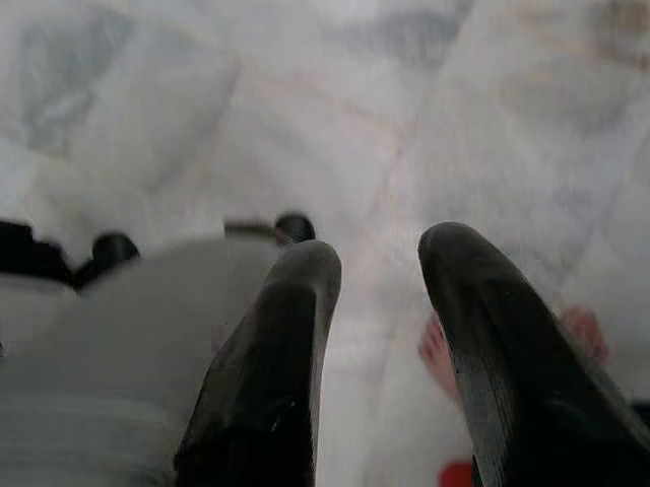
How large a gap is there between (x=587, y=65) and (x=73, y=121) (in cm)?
80.4

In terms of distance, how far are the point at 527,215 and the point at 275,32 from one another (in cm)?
47.1

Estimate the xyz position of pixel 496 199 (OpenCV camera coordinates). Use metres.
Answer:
(0.259, -0.059, 0.614)

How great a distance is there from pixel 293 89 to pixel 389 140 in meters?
0.167

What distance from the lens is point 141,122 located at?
0.636 meters

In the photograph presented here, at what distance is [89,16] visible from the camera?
0.625 m

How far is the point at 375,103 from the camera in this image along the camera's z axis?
631 millimetres

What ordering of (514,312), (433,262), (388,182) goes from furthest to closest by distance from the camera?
(388,182) → (433,262) → (514,312)

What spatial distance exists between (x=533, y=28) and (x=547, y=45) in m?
0.033

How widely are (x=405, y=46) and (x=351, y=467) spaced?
27.10 inches

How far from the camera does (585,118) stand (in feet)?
2.000

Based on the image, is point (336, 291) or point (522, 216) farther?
point (522, 216)

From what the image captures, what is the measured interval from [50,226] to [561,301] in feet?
2.660

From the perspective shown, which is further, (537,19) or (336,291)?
(537,19)

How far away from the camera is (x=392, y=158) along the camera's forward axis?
612 millimetres

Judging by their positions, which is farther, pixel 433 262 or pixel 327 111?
pixel 327 111

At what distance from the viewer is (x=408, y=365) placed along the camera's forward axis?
0.641m

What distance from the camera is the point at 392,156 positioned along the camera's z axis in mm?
612

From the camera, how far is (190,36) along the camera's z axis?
2.035 ft

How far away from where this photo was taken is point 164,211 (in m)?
0.627

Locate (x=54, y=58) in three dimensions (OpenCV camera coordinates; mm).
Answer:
(-420, -281, 633)

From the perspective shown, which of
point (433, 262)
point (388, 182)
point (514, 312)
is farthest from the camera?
point (388, 182)

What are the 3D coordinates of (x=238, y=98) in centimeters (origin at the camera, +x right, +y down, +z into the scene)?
(-13.3, -21.5, 62.7)
